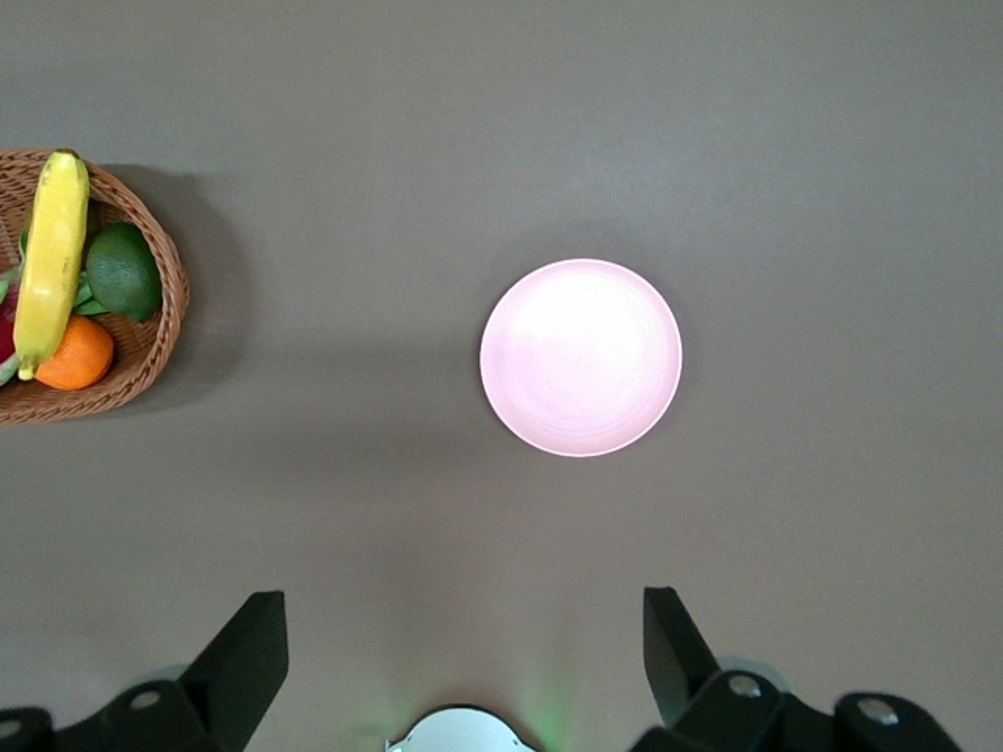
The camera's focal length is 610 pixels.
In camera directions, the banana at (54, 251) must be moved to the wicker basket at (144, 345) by 2.7 centimeters to the right, 7.7 centimeters down and 8.9 centimeters forward.
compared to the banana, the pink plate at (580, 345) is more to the right in this shot.
